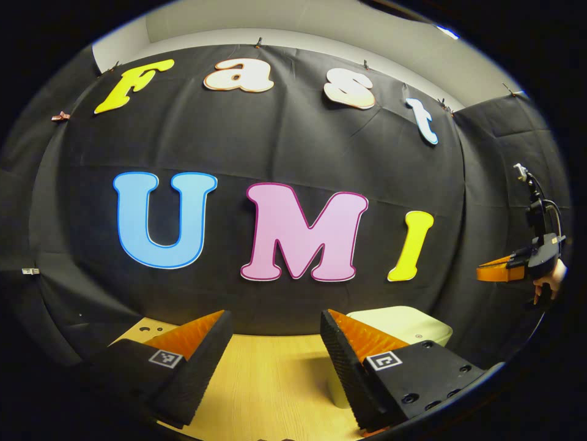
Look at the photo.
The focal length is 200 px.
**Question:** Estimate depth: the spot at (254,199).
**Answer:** Around 20.3 inches.

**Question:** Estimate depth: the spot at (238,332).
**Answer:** Around 23.1 inches.

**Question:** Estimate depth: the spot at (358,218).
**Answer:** Around 22.3 inches.

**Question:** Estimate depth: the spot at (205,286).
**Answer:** Around 20.5 inches.

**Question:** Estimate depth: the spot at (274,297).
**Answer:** Around 22.3 inches.

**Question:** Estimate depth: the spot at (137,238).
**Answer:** Around 17.4 inches.

